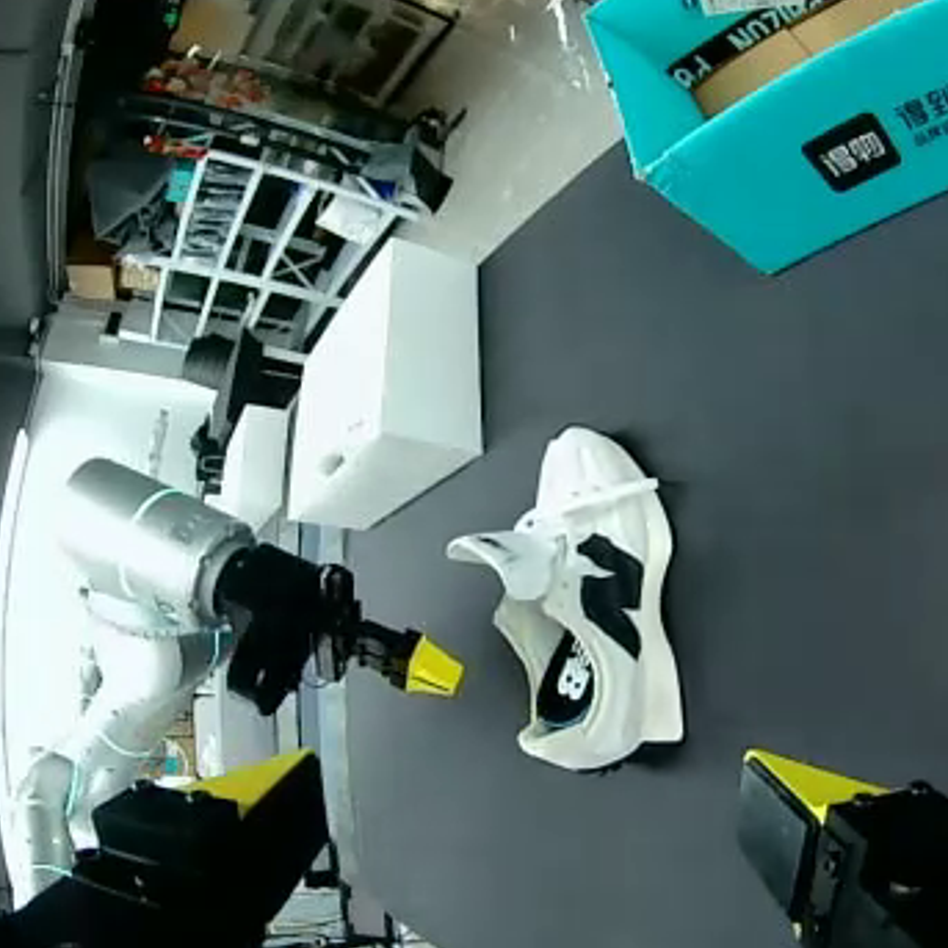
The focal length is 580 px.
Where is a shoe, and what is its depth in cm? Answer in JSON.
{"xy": [581, 562], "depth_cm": 43.8}
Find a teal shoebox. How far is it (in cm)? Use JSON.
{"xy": [894, 117], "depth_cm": 22.7}
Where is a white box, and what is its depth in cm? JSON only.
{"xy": [391, 380], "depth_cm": 63.4}
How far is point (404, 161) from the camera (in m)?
2.768
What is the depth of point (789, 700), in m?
0.367
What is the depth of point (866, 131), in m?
0.243
